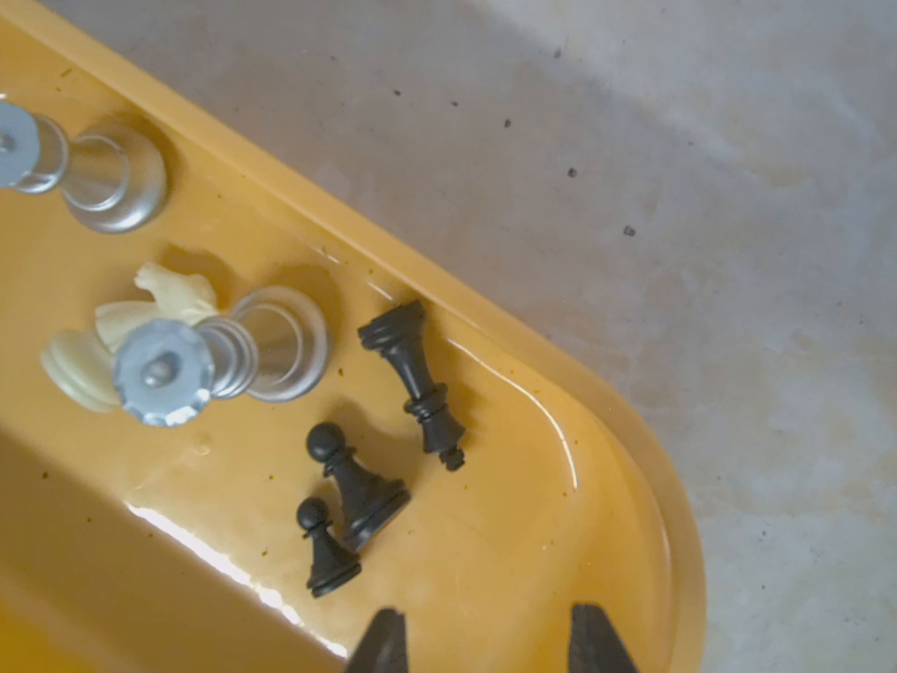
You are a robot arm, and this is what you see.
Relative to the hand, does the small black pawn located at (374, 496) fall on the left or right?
left
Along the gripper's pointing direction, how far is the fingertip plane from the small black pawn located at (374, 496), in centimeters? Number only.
6.2
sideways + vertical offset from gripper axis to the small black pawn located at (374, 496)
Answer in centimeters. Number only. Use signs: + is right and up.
(-3.4, -4.1)
